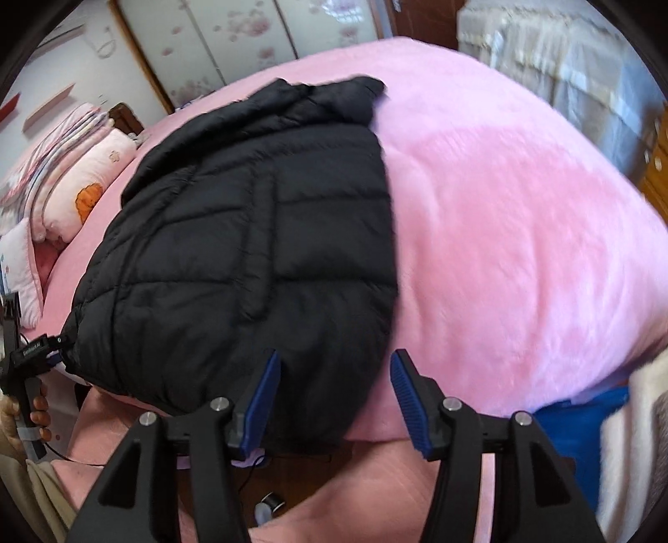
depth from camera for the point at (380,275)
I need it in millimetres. 168
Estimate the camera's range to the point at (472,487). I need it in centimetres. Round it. 4
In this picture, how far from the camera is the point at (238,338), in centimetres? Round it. 16
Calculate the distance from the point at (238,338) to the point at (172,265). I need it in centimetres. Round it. 10
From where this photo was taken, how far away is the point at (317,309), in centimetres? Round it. 16
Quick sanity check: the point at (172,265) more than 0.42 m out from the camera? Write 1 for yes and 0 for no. 0
